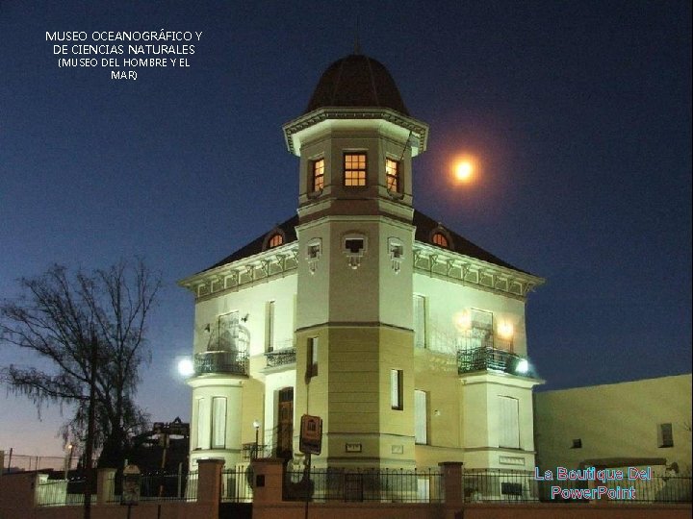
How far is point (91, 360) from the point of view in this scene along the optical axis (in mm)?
32625

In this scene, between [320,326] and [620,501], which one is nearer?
[620,501]

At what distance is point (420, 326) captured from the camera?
36312 mm

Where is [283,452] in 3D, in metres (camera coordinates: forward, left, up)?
(34.28, 2.29, -7.01)

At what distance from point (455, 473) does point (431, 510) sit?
1318 millimetres

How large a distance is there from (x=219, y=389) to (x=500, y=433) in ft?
36.4

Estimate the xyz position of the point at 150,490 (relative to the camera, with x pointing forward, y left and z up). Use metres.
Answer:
(35.41, 7.35, -8.68)

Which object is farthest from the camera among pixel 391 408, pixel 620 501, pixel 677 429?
pixel 677 429

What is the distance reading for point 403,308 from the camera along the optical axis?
33.7 meters

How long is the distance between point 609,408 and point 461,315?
8.77m

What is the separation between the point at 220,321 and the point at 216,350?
1.40 meters

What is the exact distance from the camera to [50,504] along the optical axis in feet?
109

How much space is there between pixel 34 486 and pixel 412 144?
18.6m

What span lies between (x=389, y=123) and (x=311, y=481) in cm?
1338

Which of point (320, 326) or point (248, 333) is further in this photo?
point (248, 333)

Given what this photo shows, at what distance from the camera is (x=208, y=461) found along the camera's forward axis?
1020 inches

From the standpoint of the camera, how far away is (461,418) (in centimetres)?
3628

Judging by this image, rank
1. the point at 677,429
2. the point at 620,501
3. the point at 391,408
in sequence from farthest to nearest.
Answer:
1. the point at 677,429
2. the point at 391,408
3. the point at 620,501

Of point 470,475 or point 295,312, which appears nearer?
point 470,475

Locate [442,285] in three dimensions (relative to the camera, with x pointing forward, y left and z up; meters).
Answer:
(37.44, -3.80, -1.05)

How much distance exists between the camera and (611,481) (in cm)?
2805

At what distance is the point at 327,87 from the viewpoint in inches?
1406

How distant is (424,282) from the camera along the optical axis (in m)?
36.7
